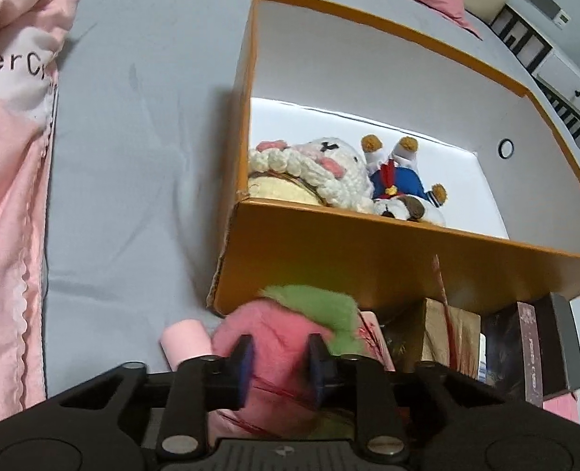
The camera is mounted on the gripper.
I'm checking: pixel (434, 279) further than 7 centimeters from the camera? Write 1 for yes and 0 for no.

1

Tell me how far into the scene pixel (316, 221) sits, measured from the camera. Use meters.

Estimated at 0.124 meters.

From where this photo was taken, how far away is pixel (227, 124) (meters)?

That's 0.298 meters.

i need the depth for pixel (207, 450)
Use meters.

Looks like 0.059 meters.

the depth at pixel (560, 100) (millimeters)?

Estimated at 991 millimeters.

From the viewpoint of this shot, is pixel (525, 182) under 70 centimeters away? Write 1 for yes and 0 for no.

1

